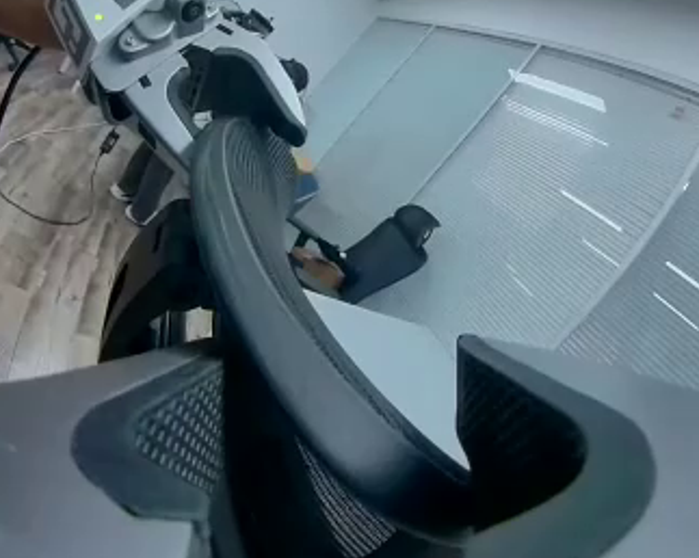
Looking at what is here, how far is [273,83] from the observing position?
0.202 m

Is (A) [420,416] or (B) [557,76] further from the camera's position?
(B) [557,76]

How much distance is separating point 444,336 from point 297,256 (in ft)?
2.673

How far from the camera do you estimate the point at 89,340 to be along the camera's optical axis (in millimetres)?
1027

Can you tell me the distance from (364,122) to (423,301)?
1421mm

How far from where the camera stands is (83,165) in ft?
4.834

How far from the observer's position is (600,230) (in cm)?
109.0

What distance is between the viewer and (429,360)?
3.955 ft

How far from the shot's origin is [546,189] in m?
1.265

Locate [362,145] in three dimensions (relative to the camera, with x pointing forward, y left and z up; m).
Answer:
(2.145, -0.090, 0.922)

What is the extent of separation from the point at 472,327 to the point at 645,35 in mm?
1646

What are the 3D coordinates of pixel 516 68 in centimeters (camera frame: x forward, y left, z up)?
(143.5, -95.3, 112.8)

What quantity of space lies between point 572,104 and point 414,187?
93.4cm

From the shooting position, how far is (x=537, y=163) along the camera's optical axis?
1302 millimetres

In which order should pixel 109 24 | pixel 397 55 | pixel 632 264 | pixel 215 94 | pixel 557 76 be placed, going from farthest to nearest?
1. pixel 397 55
2. pixel 557 76
3. pixel 632 264
4. pixel 215 94
5. pixel 109 24

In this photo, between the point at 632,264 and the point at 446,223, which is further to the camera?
the point at 446,223

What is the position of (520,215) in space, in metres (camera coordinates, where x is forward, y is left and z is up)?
(1.330, -0.758, 0.252)

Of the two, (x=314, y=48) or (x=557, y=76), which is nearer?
(x=557, y=76)

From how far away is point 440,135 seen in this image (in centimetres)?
170.8

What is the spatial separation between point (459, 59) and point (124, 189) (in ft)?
7.128

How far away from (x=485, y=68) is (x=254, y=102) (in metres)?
1.960

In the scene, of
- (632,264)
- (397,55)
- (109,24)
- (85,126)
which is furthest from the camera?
(397,55)

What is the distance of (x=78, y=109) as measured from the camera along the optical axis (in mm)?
1667
